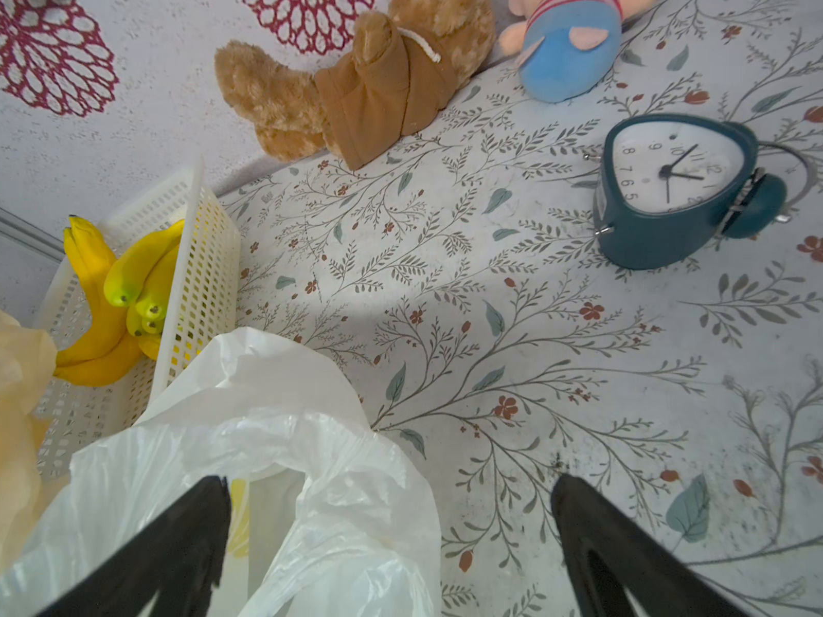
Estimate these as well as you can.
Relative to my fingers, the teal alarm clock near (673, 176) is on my right.
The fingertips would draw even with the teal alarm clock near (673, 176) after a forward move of 167 millimeters.
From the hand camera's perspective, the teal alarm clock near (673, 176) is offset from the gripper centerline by 57 millimeters up.
